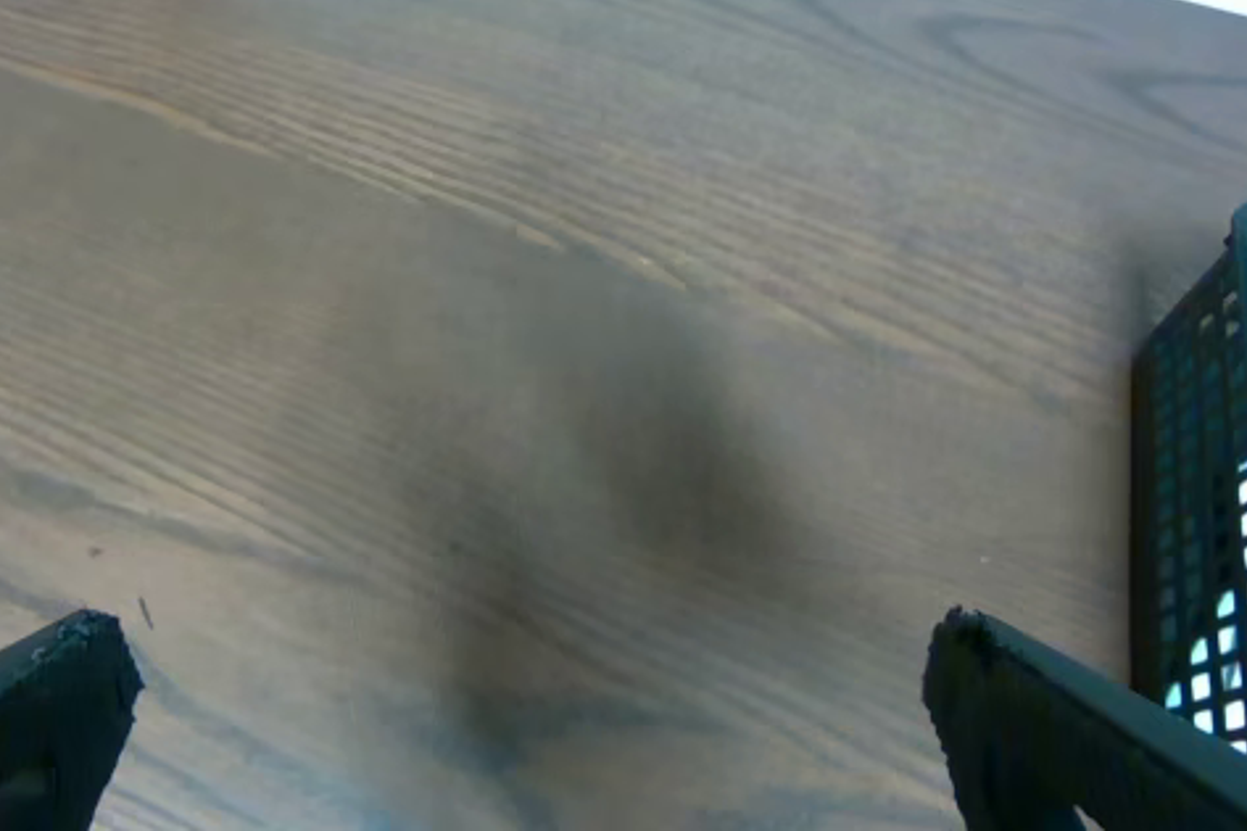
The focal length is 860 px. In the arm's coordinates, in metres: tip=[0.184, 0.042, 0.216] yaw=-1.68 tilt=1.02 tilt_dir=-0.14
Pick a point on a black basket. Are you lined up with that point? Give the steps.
Black basket: at (1245, 368)
Where the gripper would land if lowered straight down: (480, 816)
Error right in the image ≈ 0.272 m
Error up in the image ≈ 0.143 m
Image right, in the arm's axes = (cos(yaw), sin(yaw)) = (cos(-1.68), sin(-1.68)) = (-0.109, -0.994)
Image up, in the arm's axes = (-sin(yaw), cos(yaw)) = (0.994, -0.109)
Move = error right * image right + error up * image up = 0.272 * (-0.109, -0.994) + 0.143 * (0.994, -0.109) = (0.112, -0.286) m
New position = tip + move = (0.184, 0.042) + (0.112, -0.286) = (0.296, -0.244) m
Length of the move = sqrt(0.112^2 + (-0.286)^2) = 0.307 m
Lined up (within 0.02 m)? 0.307 >= 0.02, so no
